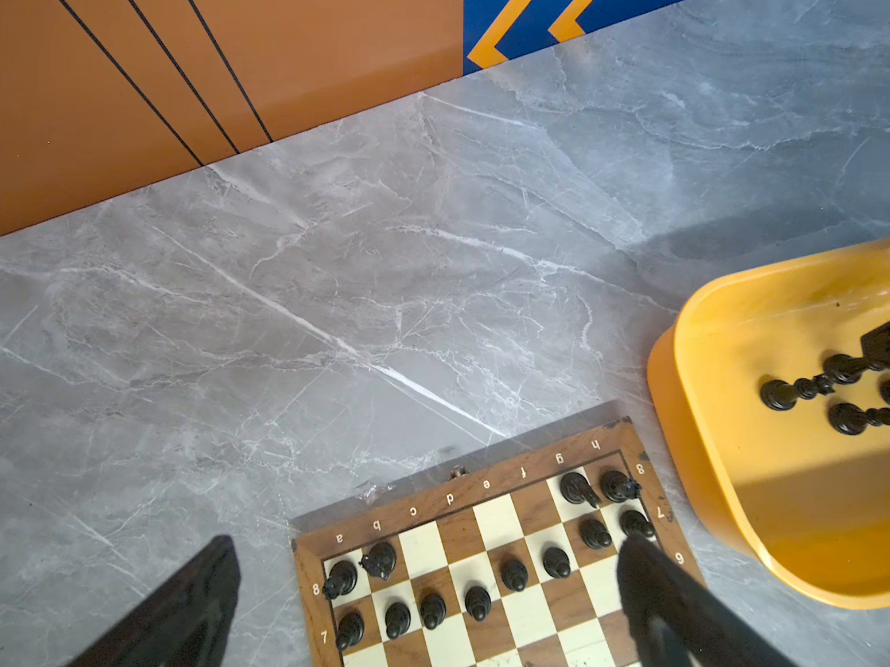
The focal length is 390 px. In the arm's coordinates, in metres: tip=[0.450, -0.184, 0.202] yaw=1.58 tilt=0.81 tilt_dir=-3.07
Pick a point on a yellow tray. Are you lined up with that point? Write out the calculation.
Yellow tray: at (865, 514)
Going straight down, the gripper lands at: (444, 511)
Gap right in the picture ≈ 0.266 m
Gap up in the picture ≈ -0.004 m
Picture right, in the arm's axes = (cos(yaw), sin(yaw)) = (cos(1.58), sin(1.58)) = (-0.009, 1.000)
Picture up, in the arm's axes = (-sin(yaw), cos(yaw)) = (-1.000, -0.009)
Move = gap right * picture right + gap up * picture up = 0.266 * (-0.009, 1.000) + (-0.004) * (-1.000, -0.009) = (0.002, 0.266) m
Target = tip + move = (0.450, -0.184) + (0.002, 0.266) = (0.452, 0.082) m
Distance to move = sqrt(0.002^2 + 0.266^2) = 0.266 m
Lined up (within 0.02 m)? 0.266 >= 0.02, so no
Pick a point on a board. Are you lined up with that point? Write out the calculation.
Board: at (552, 639)
Going straight down, the gripper lands at: (444, 511)
Gap right in the picture ≈ 0.063 m
Gap up in the picture ≈ -0.067 m
Picture right, in the arm's axes = (cos(yaw), sin(yaw)) = (cos(1.58), sin(1.58)) = (-0.009, 1.000)
Picture up, in the arm's axes = (-sin(yaw), cos(yaw)) = (-1.000, -0.009)
Move = gap right * picture right + gap up * picture up = 0.063 * (-0.009, 1.000) + (-0.067) * (-1.000, -0.009) = (0.066, 0.064) m
Target = tip + move = (0.450, -0.184) + (0.066, 0.064) = (0.516, -0.120) m
Distance to move = sqrt(0.066^2 + 0.064^2) = 0.092 m
Lined up (within 0.02 m)? 0.092 >= 0.02, so no
